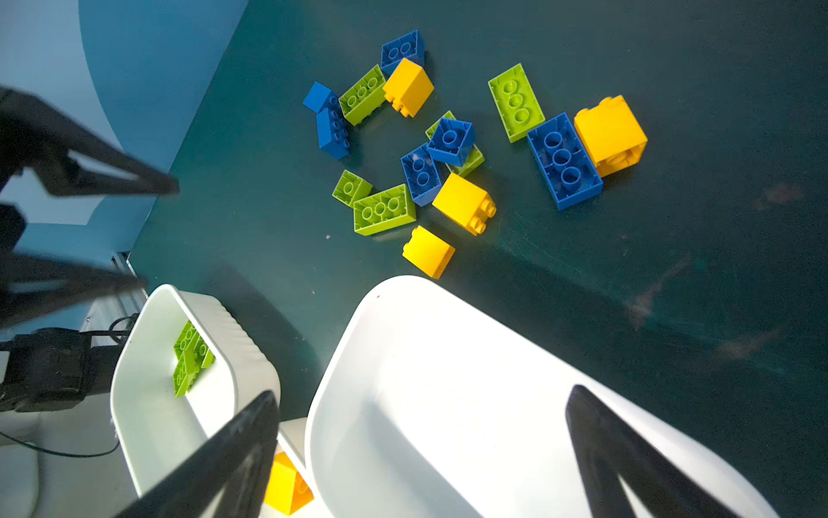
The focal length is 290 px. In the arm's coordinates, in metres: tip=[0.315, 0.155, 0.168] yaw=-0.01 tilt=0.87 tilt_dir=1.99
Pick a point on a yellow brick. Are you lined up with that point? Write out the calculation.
Yellow brick: at (608, 128)
Where the gripper would land, going straight down: (502, 364)
Offset right in the picture ≈ 0.094 m
Offset up in the picture ≈ 0.150 m
Picture right, in the arm's axes = (cos(yaw), sin(yaw)) = (cos(-0.01), sin(-0.01)) = (1.000, -0.010)
Picture up, in the arm's axes = (-sin(yaw), cos(yaw)) = (0.010, 1.000)
Move = offset right × picture right + offset up × picture up = 0.094 × (1.000, -0.010) + 0.150 × (0.010, 1.000) = (0.096, 0.149) m
Target = tip + move = (0.315, 0.155) + (0.096, 0.149) = (0.411, 0.304) m
Distance to move = √(0.096² + 0.149²) = 0.177 m
Lined up (within 0.02 m)? 0.177 ≥ 0.02, so no
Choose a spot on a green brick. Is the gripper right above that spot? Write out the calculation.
Green brick: at (519, 108)
Where the gripper would land, going straight down: (502, 364)
Offset right in the picture ≈ 0.036 m
Offset up in the picture ≈ 0.201 m
Picture right, in the arm's axes = (cos(yaw), sin(yaw)) = (cos(-0.01), sin(-0.01)) = (1.000, -0.010)
Picture up, in the arm's axes = (-sin(yaw), cos(yaw)) = (0.010, 1.000)
Move = offset right × picture right + offset up × picture up = 0.036 × (1.000, -0.010) + 0.201 × (0.010, 1.000) = (0.038, 0.201) m
Target = tip + move = (0.315, 0.155) + (0.038, 0.201) = (0.353, 0.356) m
Distance to move = √(0.038² + 0.201²) = 0.205 m
Lined up (within 0.02 m)? 0.205 ≥ 0.02, so no
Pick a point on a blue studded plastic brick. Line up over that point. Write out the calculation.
Blue studded plastic brick: at (567, 168)
Where the gripper would land, going straight down: (502, 364)
Offset right in the picture ≈ 0.065 m
Offset up in the picture ≈ 0.133 m
Picture right, in the arm's axes = (cos(yaw), sin(yaw)) = (cos(-0.01), sin(-0.01)) = (1.000, -0.010)
Picture up, in the arm's axes = (-sin(yaw), cos(yaw)) = (0.010, 1.000)
Move = offset right × picture right + offset up × picture up = 0.065 × (1.000, -0.010) + 0.133 × (0.010, 1.000) = (0.066, 0.132) m
Target = tip + move = (0.315, 0.155) + (0.066, 0.132) = (0.381, 0.287) m
Distance to move = √(0.066² + 0.132²) = 0.148 m
Lined up before the move (within 0.02 m)? 0.148 ≥ 0.02, so no
